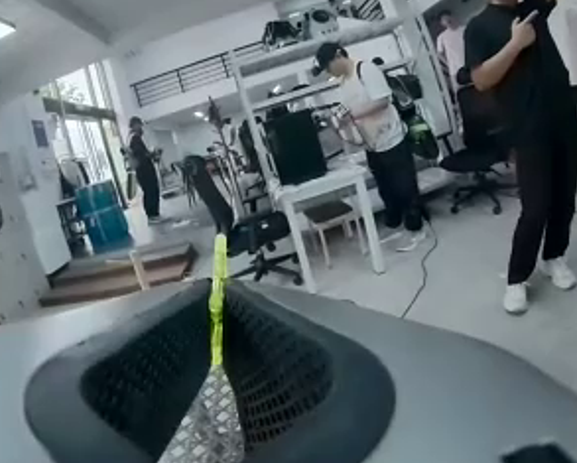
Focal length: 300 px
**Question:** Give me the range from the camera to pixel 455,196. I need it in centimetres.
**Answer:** 275

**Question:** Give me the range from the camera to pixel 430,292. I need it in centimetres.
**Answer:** 183

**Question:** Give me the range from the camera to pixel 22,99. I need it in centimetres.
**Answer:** 292

